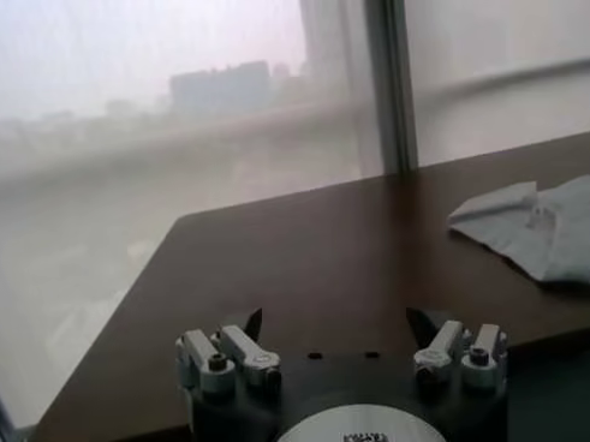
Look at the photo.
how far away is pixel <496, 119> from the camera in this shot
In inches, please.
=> I'd estimate 40.2 in.
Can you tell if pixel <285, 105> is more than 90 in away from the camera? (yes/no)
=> No
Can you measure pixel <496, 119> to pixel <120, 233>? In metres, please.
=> It comes to 1.016 m.
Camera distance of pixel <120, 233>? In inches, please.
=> That's 39.6 in.
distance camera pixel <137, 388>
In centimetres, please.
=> That's 35.0 cm.
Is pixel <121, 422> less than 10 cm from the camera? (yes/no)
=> No
